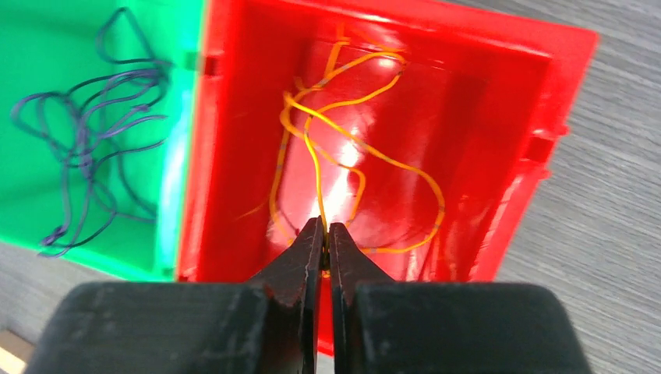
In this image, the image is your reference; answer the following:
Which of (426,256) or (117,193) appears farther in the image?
(117,193)

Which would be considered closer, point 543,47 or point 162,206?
point 543,47

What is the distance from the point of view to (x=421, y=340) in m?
0.031

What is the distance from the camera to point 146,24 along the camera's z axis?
0.651ft

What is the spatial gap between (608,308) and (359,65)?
19.0cm

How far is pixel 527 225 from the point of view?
18.2cm

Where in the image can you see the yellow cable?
(317, 178)

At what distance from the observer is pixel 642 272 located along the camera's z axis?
175 mm

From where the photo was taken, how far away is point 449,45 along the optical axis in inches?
4.60

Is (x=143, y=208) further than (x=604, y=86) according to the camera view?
Yes

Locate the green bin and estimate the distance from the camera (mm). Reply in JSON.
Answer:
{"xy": [47, 47], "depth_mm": 168}

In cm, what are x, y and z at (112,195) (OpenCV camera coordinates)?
(-15.2, 0.5, 23.1)

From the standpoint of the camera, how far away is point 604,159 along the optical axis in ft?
0.546

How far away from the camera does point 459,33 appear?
10.1 centimetres

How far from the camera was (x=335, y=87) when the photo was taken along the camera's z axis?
18.4 centimetres

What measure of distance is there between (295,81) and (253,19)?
62 millimetres

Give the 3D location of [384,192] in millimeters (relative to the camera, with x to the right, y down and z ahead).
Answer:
(30, 3, 193)

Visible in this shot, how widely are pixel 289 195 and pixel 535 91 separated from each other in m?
0.141

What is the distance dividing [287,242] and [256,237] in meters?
0.024
